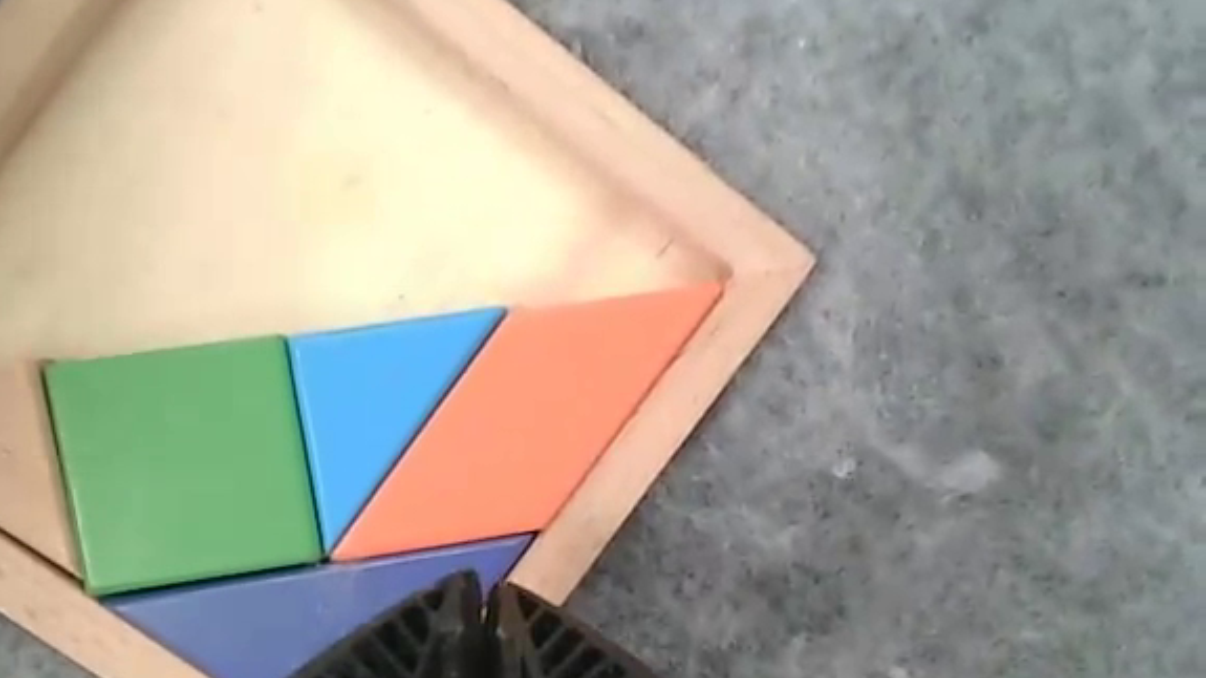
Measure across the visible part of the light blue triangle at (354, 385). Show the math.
Physical size ≈ 2.4 cm
Edge pixels: (290, 338), (415, 430)
Apparent size = √((415 − 290)² + (430 − 338)²) = 155 px
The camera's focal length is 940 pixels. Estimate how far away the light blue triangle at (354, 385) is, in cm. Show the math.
Distance from the camera = focal length × physical size / apparent size = 940 × 2.4 / 155 = 14.6 cm
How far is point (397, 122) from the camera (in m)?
0.154
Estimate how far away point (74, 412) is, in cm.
14.8
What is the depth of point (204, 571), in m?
0.152
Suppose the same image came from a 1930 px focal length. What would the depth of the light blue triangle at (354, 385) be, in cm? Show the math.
Distance from the camera = focal length × physical size / apparent size = 1930 × 2.4 / 155 = 29.9 cm
